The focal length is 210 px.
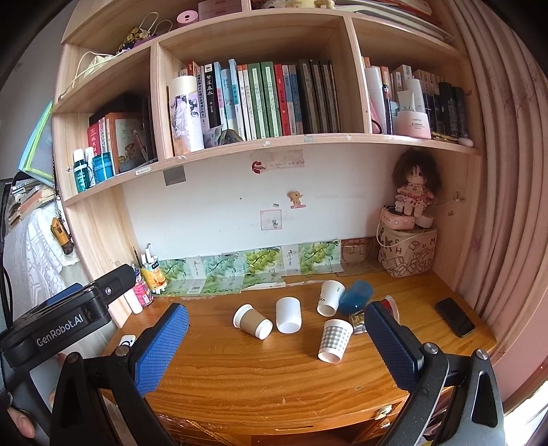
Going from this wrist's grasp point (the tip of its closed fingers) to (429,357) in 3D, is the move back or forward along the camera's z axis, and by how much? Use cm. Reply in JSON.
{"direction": "back", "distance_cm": 7.1}

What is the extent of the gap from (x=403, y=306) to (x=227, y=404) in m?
0.530

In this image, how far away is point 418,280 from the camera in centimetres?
61.1

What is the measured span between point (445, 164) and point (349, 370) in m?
0.664

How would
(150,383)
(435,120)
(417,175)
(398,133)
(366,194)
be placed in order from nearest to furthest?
(150,383) < (398,133) < (435,120) < (417,175) < (366,194)

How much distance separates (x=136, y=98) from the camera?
45.2 cm

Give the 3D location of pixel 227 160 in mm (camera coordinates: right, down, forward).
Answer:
(-156, -260, 624)

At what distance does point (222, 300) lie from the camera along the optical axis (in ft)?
2.189

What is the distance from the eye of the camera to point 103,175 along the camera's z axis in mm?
423

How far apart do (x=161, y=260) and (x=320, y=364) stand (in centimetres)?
69.8

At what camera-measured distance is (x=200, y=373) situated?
410mm

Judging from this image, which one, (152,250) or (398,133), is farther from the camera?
(152,250)

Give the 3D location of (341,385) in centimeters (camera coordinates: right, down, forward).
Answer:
(13.4, 29.7, 35.4)

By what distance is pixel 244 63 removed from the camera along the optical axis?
0.420 m

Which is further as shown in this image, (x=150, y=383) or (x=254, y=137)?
(x=254, y=137)

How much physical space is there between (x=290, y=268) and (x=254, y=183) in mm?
335

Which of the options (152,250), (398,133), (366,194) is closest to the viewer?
(398,133)

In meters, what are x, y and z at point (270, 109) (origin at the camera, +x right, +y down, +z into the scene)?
(-0.017, -0.314, 0.429)

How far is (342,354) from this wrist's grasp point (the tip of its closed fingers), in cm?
36.4

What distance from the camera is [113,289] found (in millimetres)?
107

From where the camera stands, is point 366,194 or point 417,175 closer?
point 417,175

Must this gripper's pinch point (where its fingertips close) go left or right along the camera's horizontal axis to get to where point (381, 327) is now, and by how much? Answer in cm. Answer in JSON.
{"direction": "right", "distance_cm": 4.9}

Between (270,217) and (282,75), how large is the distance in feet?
1.466

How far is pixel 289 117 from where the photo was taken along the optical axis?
1.460 feet

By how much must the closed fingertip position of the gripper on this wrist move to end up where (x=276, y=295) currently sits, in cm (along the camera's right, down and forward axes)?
(-0.2, 13.4, 53.5)

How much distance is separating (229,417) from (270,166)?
0.676 meters

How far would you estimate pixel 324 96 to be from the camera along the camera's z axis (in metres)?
0.414
